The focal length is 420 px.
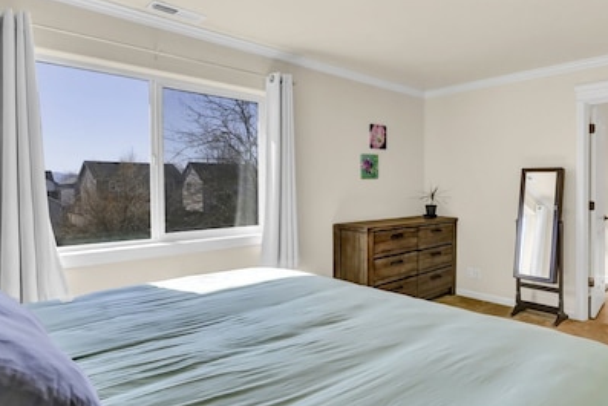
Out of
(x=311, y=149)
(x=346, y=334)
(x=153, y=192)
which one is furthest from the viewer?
(x=311, y=149)

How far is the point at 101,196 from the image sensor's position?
2859 millimetres

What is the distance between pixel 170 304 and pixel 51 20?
1.86 meters

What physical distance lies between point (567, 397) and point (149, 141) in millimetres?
2824

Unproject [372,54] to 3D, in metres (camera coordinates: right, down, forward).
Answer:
(0.60, -1.27, 3.42)

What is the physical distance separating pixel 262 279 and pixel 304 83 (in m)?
2.11

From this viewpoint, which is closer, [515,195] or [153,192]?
[153,192]

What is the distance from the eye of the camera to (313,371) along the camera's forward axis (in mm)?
1153

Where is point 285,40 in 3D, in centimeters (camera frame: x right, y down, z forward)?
(-12, -126, 317)

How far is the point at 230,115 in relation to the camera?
3.43 metres

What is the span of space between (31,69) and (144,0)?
73 centimetres

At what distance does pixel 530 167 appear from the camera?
3789 millimetres

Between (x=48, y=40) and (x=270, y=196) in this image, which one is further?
(x=270, y=196)

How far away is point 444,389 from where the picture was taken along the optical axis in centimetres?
103

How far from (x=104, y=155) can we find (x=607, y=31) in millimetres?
3574

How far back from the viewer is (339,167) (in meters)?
3.96

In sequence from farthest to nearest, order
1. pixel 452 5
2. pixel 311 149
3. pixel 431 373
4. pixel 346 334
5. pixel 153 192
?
1. pixel 311 149
2. pixel 153 192
3. pixel 452 5
4. pixel 346 334
5. pixel 431 373

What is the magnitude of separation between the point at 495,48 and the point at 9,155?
331 cm

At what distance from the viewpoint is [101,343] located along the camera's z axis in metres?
1.38

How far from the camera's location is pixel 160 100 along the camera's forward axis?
306cm

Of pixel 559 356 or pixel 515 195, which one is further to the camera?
pixel 515 195

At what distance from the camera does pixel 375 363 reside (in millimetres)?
1184

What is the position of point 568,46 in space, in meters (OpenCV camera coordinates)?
(2.13, -1.25, 3.02)
